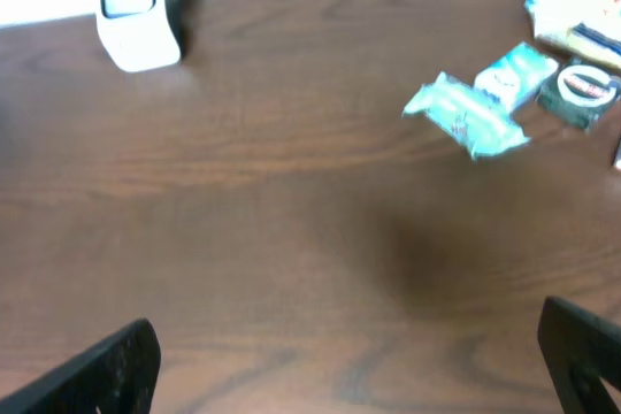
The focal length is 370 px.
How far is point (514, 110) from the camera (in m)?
0.390
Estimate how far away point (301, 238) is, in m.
0.365
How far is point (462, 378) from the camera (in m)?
0.295
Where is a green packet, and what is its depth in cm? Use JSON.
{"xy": [579, 93], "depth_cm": 37.6}
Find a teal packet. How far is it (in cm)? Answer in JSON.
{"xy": [453, 105], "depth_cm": 36.7}
